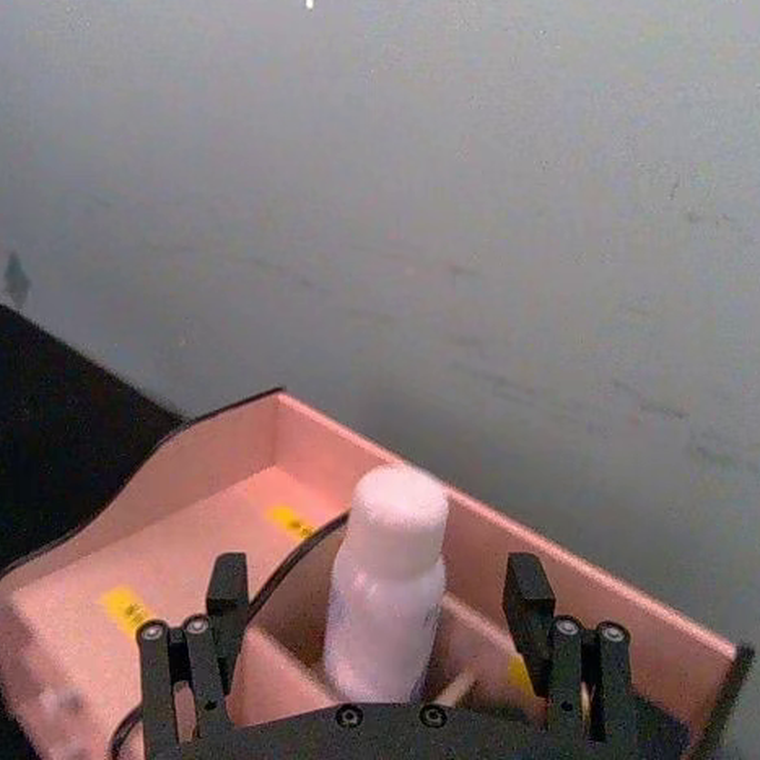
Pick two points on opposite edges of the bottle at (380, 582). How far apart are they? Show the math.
Physical size ≈ 4.4 cm
Opposite edges: (330, 577), (445, 590)
Apparent size = √((445 − 330)² + (590 − 577)²) = 116 px
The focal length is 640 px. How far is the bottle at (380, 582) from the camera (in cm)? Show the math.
Depth = focal length × physical size / apparent size = 640 × 4.4 / 116 = 24.3 cm
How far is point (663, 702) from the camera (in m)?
0.272
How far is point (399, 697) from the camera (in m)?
0.254
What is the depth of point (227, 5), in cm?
43.6
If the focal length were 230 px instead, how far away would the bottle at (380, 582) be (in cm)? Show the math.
Depth = focal length × physical size / apparent size = 230 × 4.4 / 116 = 8.7 cm
